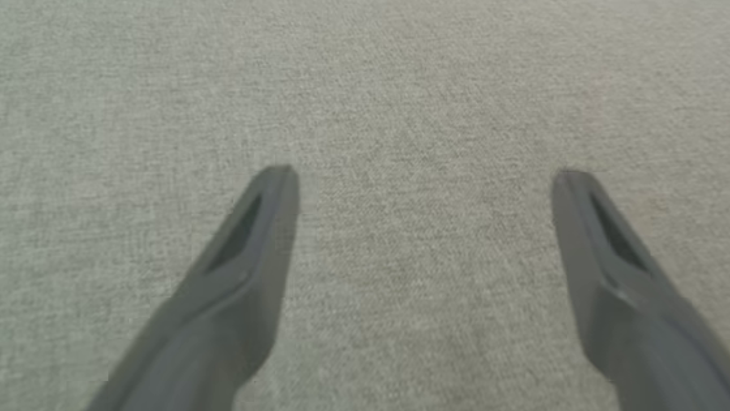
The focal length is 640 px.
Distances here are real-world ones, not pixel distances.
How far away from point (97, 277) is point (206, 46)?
0.338 ft

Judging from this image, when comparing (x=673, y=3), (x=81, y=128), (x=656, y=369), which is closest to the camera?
(x=656, y=369)

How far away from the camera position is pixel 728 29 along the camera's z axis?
10.96 inches

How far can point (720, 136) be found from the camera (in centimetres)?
20.7

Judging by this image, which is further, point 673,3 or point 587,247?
point 673,3

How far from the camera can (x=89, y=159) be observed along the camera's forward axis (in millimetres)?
169

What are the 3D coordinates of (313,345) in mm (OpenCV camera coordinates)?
(-10, 28, 137)

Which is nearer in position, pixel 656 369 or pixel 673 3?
pixel 656 369

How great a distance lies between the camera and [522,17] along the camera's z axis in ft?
0.873

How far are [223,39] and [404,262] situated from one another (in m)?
0.117

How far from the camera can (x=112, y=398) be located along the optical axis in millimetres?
68

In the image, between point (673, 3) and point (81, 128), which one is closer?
point (81, 128)

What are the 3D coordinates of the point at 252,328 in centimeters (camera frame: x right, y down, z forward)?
(-1.4, 1.5, 8.4)

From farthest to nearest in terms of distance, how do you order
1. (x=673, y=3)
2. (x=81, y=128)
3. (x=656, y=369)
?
(x=673, y=3), (x=81, y=128), (x=656, y=369)

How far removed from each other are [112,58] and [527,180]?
0.138 meters

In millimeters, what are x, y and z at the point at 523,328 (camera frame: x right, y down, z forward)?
(36, 27, 145)

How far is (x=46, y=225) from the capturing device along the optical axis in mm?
152

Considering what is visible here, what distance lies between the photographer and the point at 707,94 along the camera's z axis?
22.6 centimetres

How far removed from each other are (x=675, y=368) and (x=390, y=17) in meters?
0.207

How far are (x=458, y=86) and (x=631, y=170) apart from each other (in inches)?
2.43

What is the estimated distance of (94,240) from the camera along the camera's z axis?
150 mm

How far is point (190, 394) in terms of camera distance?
0.071 meters

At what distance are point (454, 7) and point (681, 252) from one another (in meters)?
0.150
